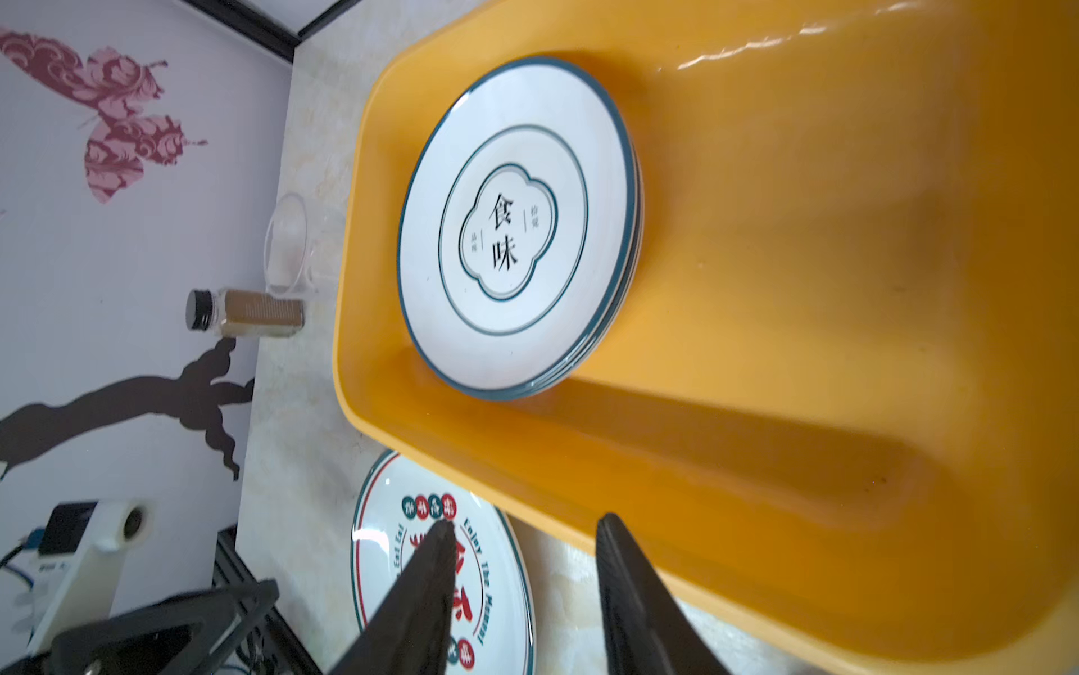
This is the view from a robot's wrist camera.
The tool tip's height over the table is 14.1 centimeters.
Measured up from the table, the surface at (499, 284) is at 3.1 centimeters.
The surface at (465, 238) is 2.9 centimeters above the table.
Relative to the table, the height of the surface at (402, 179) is 4.0 centimeters.
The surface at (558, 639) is 0.0 centimeters above the table.
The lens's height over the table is 22.0 centimeters.
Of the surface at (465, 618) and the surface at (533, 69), the surface at (533, 69) is higher.
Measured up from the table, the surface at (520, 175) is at 3.2 centimeters.
